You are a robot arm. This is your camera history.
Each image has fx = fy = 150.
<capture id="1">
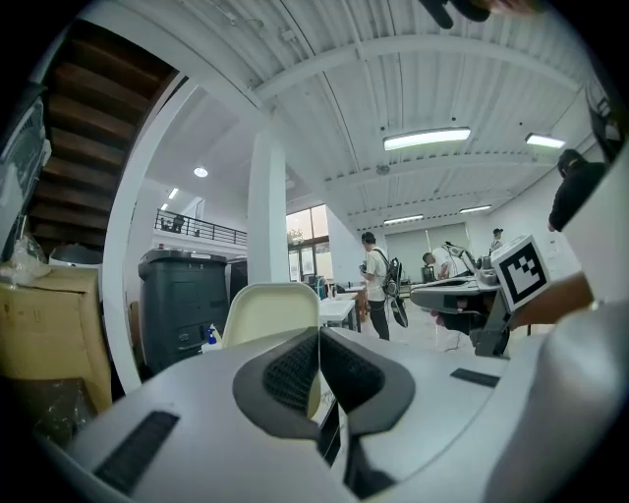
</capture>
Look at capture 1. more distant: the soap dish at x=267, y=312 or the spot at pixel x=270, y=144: the spot at pixel x=270, y=144
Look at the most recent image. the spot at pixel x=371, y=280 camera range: 5.9 ft
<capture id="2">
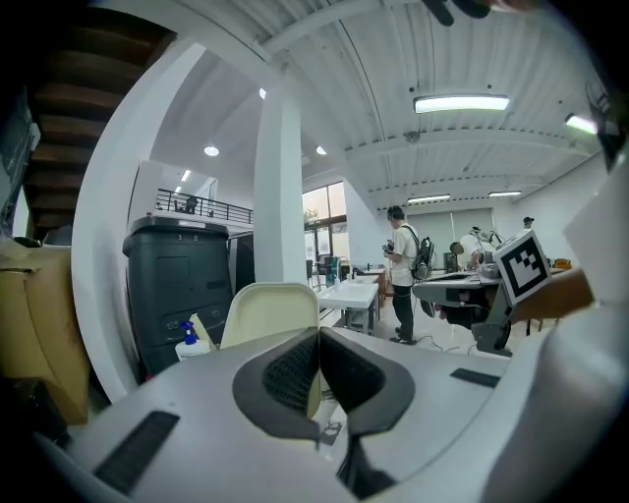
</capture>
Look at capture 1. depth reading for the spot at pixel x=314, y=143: 5.8 ft
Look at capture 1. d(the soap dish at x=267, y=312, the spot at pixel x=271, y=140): 5.0 ft
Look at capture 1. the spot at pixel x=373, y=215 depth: 13.8 ft
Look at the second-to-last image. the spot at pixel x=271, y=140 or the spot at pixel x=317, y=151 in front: the spot at pixel x=271, y=140
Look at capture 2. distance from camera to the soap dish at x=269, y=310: 0.4 ft
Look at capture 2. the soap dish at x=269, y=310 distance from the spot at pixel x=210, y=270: 2.5 ft
